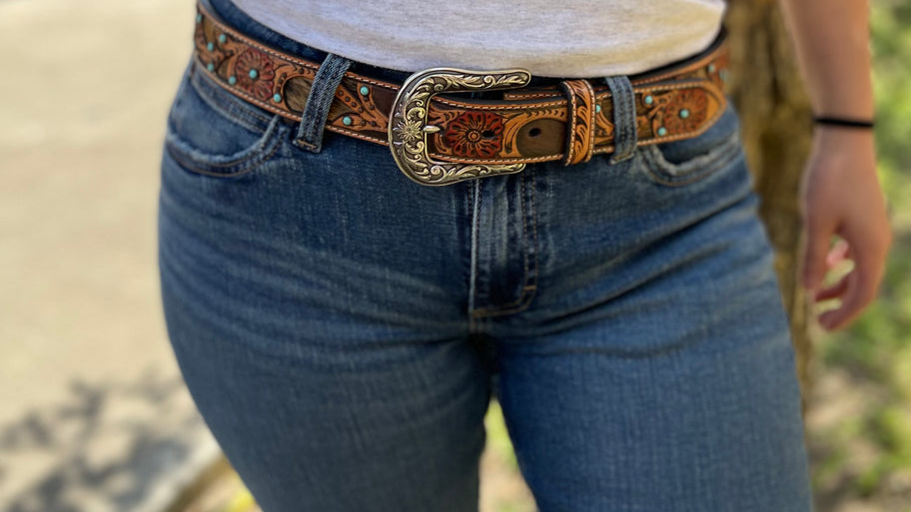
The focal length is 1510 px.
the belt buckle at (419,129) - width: 7.4 cm.
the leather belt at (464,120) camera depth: 87.9 cm.
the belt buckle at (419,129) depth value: 87.0 cm.
